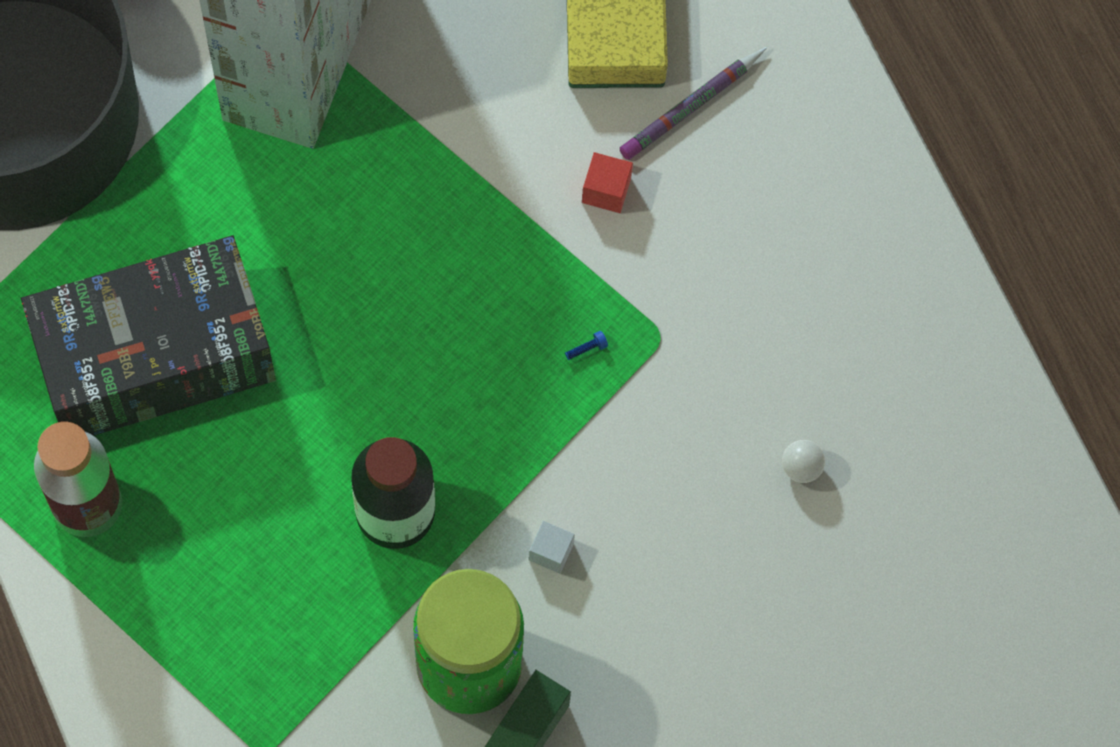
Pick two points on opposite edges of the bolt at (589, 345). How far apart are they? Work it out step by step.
Physical span: about 2.7 cm
Edges: (566, 357), (604, 338)
Span in pixels = sqrt((604 - 566)^2 + (357 - 338)^2) = 42 px
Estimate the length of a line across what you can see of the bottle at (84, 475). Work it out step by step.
Physical span: about 4.3 cm
Edges: (43, 492), (110, 465)
Span in pixels = sqrt((110 - 43)^2 + (492 - 465)^2) = 72 px
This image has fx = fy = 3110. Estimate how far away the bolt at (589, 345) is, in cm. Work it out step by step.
Distance = focal length * physical span / span in pixels = 3110 * 2.7 / 42 = 199.9 cm
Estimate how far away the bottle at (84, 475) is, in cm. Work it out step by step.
Distance = focal length * physical span / span in pixels = 3110 * 4.3 / 72 = 185.7 cm
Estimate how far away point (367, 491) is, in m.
1.865
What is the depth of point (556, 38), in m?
2.057
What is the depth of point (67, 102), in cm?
202.7
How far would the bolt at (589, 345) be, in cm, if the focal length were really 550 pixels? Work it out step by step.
Distance = focal length * physical span / span in pixels = 550 * 2.7 / 42 = 35.4 cm
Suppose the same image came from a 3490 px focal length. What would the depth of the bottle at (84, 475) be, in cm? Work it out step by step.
Distance = focal length * physical span / span in pixels = 3490 * 4.3 / 72 = 208.4 cm
